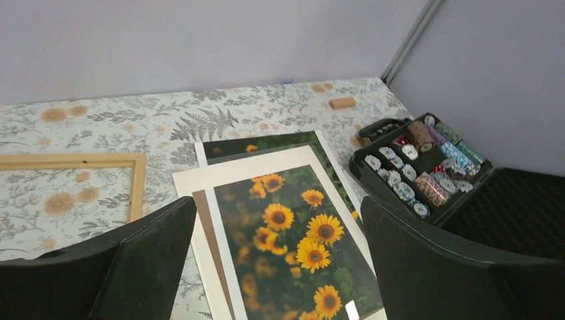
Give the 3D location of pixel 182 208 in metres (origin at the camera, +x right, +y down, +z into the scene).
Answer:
(-0.046, 0.020, 0.129)

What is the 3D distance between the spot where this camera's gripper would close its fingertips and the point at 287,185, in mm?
432

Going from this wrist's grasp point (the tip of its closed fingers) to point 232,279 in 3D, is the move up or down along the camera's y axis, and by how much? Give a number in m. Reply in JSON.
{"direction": "down", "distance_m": 0.163}

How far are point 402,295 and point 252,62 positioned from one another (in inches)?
26.48

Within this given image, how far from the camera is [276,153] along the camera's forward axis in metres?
0.625

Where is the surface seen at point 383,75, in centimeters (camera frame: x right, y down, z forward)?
(33.3, -29.5, 95.5)

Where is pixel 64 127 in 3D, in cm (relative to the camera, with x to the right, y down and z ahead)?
(-41.5, -6.7, 53.6)

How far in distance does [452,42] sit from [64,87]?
925 millimetres

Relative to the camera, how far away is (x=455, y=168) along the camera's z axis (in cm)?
64.9

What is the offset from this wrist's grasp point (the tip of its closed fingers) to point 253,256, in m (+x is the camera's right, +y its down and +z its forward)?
(-0.048, 0.136, 0.326)

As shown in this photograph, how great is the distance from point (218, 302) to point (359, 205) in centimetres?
32.7

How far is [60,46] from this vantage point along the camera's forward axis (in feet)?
1.625

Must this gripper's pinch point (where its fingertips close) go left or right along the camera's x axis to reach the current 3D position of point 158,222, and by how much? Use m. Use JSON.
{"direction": "left", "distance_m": 0.044}

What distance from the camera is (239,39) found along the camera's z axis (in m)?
0.629

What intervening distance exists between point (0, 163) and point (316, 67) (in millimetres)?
698

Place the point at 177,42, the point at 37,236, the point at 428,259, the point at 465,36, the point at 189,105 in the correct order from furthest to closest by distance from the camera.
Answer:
the point at 465,36, the point at 189,105, the point at 177,42, the point at 37,236, the point at 428,259

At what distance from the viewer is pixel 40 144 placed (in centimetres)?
50.4

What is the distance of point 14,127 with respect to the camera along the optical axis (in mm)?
511

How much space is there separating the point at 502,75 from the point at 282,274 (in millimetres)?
690

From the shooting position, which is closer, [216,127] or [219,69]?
[216,127]

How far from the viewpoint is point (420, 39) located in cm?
83.9

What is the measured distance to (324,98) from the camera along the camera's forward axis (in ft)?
2.595

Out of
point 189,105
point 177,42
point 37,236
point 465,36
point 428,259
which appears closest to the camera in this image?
point 428,259

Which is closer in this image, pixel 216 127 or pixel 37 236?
pixel 37 236

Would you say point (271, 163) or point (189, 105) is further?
point (189, 105)

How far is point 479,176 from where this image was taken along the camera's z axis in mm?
658

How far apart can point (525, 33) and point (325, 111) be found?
46.7cm
